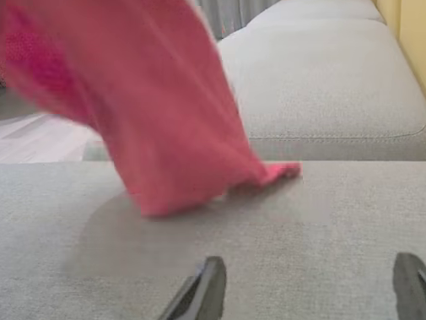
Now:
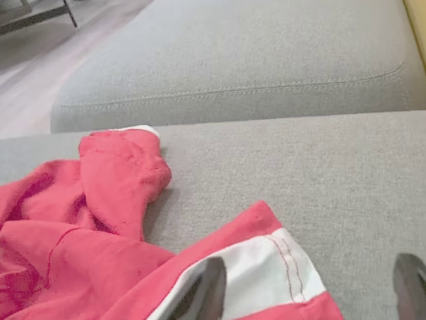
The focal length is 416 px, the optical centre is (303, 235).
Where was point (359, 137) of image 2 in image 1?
[403, 175]
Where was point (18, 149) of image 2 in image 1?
[64, 169]
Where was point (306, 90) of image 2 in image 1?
[336, 143]
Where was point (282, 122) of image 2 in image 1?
[325, 161]
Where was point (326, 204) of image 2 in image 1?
[384, 225]
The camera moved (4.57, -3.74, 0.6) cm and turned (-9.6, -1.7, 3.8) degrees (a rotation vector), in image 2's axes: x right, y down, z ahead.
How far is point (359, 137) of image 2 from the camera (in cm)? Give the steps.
Same point in image 1: (403, 175)
Lens distortion: small
Without the rotation = (403, 175) rotated by (9.6, 1.7, -3.8) degrees = (414, 93)
Parallax in x = 414 - 359 = 55 px
Pixels from centre = 414 - 303 = 111 px
Depth = (focal length * move right - pixels from centre * move ahead) / parallax = (416 * 4.57 - 111 * 0.6) / 55 = (1901.12 - 66.6) / 55 = 1834.52 / 55 = 33.4 cm
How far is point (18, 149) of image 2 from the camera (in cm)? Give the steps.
Same point in image 1: (64, 169)
Lens distortion: too large to triangulate
Depth: about 41.4 cm
